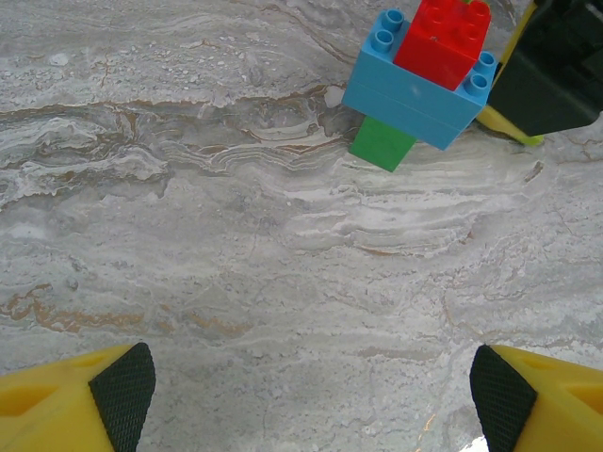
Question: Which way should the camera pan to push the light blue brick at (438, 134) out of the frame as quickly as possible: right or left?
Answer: left

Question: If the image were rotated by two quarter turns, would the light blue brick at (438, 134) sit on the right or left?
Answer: left

